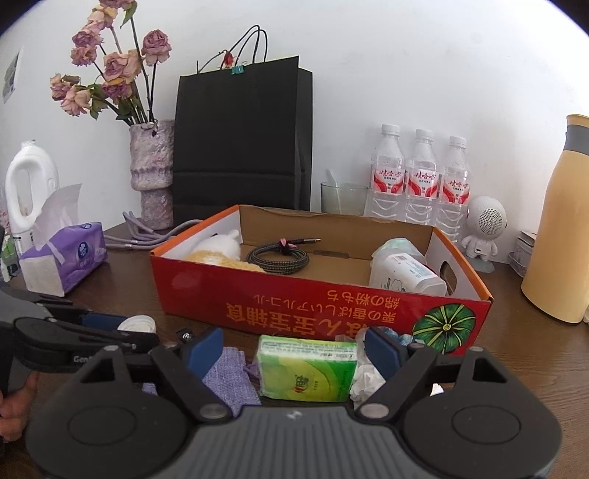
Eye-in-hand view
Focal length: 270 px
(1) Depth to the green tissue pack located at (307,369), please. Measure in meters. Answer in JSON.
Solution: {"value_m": 0.17}
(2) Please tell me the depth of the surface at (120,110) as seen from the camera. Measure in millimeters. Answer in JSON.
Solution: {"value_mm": 431}
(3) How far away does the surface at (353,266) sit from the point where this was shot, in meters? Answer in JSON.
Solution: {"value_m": 0.40}
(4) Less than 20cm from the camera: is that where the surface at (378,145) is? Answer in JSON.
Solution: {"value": false}
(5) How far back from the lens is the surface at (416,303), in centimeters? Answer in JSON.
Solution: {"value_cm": 20}
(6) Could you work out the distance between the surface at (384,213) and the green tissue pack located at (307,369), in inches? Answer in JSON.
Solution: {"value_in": 14}
